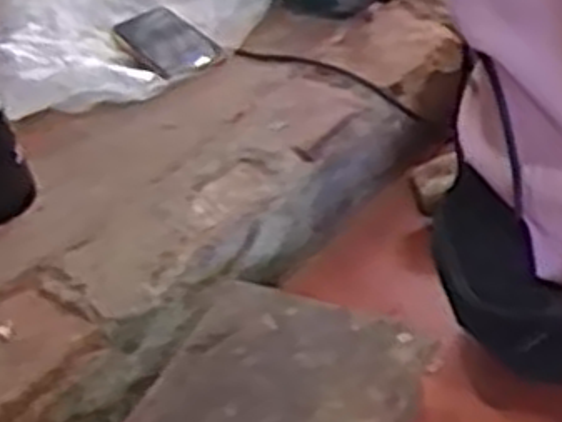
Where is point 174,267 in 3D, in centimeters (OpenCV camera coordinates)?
(-8.7, 4.6, 91.9)

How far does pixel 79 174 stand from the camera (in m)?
1.047

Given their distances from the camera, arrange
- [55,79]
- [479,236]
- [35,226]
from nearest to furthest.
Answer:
[479,236] < [35,226] < [55,79]

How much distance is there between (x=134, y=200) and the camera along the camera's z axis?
974 millimetres

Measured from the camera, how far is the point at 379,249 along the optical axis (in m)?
1.021

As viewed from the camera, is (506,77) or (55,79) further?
(55,79)

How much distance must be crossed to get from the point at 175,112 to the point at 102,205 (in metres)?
0.153

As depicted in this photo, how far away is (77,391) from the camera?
2.822 ft

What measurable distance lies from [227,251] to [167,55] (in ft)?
1.555

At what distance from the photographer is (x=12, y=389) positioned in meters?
0.849

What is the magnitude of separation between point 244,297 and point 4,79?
0.412m

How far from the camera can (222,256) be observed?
948 mm

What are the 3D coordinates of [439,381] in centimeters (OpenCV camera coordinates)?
(12.6, 13.5, 89.0)

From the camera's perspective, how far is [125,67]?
1.147m

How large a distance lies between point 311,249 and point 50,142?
283mm

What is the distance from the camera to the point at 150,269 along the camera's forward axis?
90.7 centimetres

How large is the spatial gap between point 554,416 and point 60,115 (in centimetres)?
57.6

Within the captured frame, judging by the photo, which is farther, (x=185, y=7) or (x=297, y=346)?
(x=185, y=7)

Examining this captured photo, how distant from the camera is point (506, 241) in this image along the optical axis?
0.787 m

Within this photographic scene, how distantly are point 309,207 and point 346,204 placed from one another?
0.072 metres

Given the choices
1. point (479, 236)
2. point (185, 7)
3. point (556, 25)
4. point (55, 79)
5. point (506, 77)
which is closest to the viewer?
point (556, 25)

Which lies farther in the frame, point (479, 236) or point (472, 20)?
point (479, 236)

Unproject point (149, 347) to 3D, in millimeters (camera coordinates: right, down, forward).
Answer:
(-104, 108, 895)
